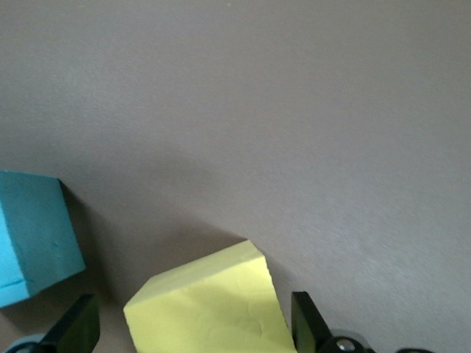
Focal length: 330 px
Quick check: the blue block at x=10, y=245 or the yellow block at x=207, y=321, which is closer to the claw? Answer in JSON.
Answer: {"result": "yellow block"}
